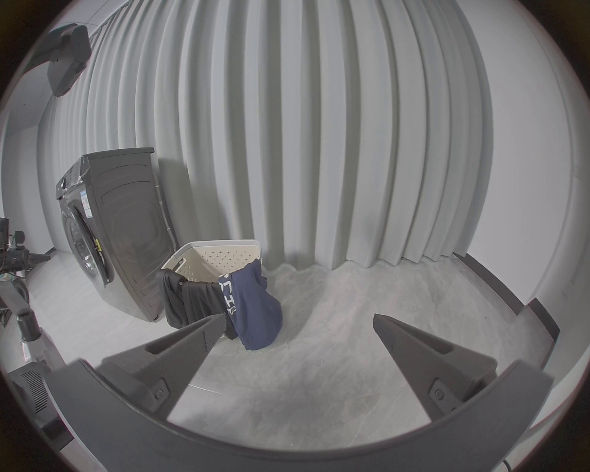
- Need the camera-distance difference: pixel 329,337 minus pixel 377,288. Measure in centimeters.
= -25.1
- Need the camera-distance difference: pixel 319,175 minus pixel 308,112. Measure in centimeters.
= 19.1
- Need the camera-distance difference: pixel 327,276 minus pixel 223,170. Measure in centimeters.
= 21.0
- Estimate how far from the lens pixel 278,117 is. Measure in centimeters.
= 69.8
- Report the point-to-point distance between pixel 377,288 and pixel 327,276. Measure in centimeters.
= 31.6
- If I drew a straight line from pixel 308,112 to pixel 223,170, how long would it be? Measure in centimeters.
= 52.3
